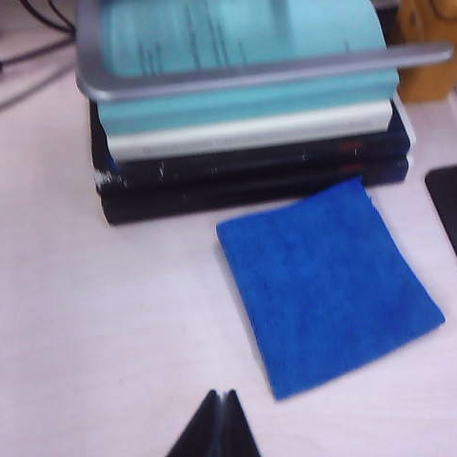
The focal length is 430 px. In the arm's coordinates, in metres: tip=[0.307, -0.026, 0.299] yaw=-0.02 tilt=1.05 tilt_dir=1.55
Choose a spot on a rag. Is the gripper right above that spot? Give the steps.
Rag: pixel (328, 288)
Spot straight below the gripper: (249, 446)
Offset right in the picture ≈ 0.065 m
Offset up in the picture ≈ 0.123 m
Picture right, in the arm's axes = (cos(yaw), sin(yaw)) = (cos(-0.02), sin(-0.02)) = (1.000, -0.020)
Picture up, in the arm's axes = (-sin(yaw), cos(yaw)) = (0.020, 1.000)
Move = offset right × picture right + offset up × picture up = 0.065 × (1.000, -0.020) + 0.123 × (0.020, 1.000) = (0.067, 0.122) m
New position = tip + move = (0.307, -0.026) + (0.067, 0.122) = (0.374, 0.096) m
Distance to move = √(0.067² + 0.122²) = 0.139 m
Lined up (within 0.02 m)? 0.139 ≥ 0.02, so no
